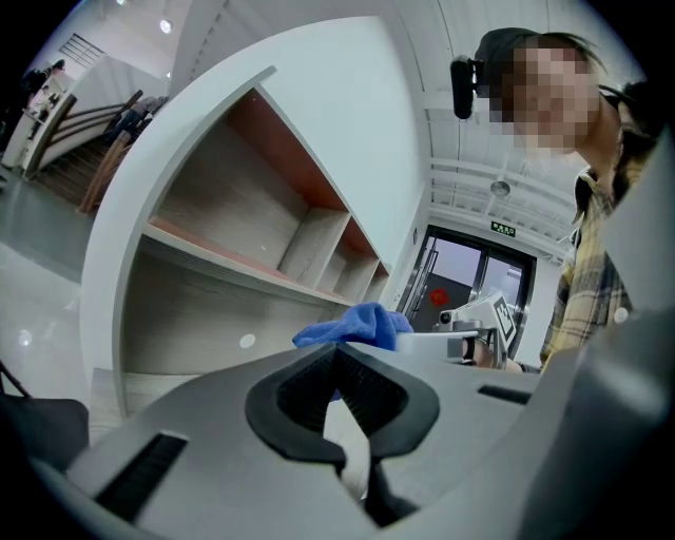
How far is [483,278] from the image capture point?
1.979 m

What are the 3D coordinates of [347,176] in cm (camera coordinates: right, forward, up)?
(3.6, 51.5, 32.6)

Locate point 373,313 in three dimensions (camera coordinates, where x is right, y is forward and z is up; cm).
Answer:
(3.0, 12.7, -3.7)

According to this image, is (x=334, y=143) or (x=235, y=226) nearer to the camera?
(x=235, y=226)

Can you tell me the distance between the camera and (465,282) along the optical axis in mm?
2138

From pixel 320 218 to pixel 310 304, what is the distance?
12.57 inches

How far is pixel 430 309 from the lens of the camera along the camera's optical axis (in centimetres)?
236.5

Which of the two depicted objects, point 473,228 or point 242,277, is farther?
point 473,228

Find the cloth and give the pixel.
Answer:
(353, 325)

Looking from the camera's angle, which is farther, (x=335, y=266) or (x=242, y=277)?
(x=335, y=266)

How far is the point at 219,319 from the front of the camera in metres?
0.320

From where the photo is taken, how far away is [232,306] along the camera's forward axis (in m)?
0.338

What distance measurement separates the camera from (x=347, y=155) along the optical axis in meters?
0.478

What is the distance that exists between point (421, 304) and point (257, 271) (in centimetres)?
278.1

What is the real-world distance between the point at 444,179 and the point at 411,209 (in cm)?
89.5

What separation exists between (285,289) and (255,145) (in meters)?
0.358

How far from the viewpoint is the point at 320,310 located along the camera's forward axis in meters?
0.645

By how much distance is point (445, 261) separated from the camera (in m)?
2.380
